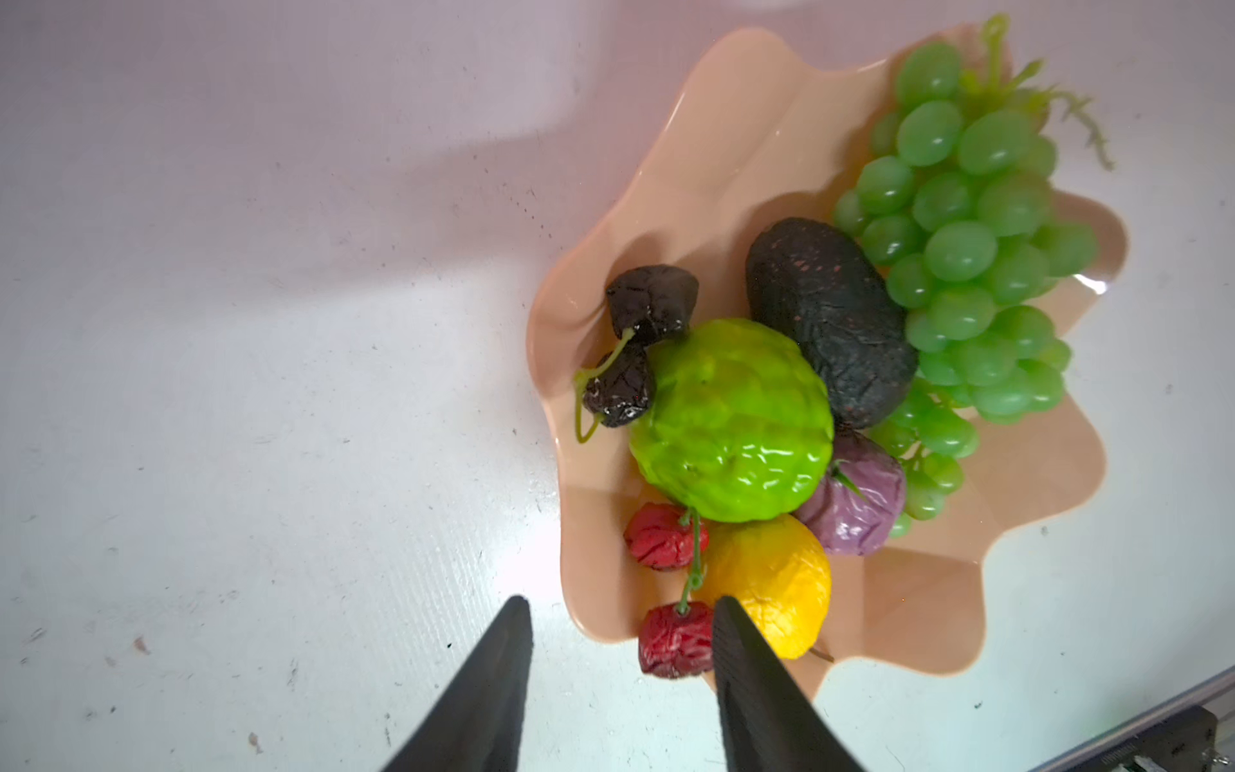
Scanning this photo from bottom to top, which do you reach first, the dark avocado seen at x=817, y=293 or the purple ball seen at x=851, y=521?
the purple ball
For the slowest grab of the dark avocado, should the gripper parked at the left or right edge of the picture be used?
left
Which half of the photo should I crop off to remove the dark avocado, left or right?
right
